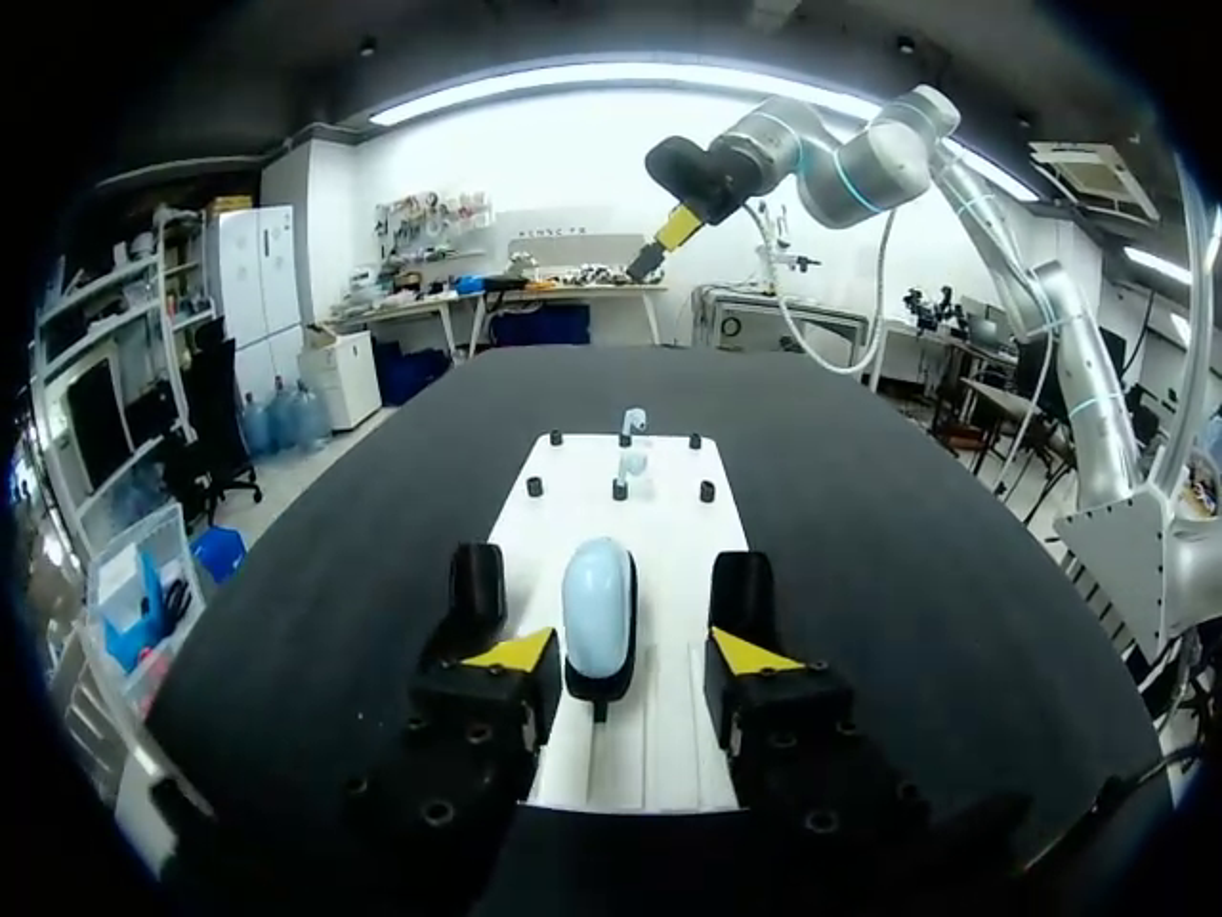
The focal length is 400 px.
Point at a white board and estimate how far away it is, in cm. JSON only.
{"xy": [659, 717], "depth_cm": 14.4}
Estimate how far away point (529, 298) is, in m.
2.460
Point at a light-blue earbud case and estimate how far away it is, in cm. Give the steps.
Location: (596, 602)
Opposite edges: (564, 607), (629, 607)
Apparent span = 629 - 564 = 65 px
Physical span: about 2.3 cm
Depth = focal length * physical span / apparent span = 400 * 2.3 / 65 = 14.2 cm
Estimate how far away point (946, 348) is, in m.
2.624
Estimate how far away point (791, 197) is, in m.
2.229
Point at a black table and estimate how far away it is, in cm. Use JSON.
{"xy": [344, 574], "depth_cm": 20.9}
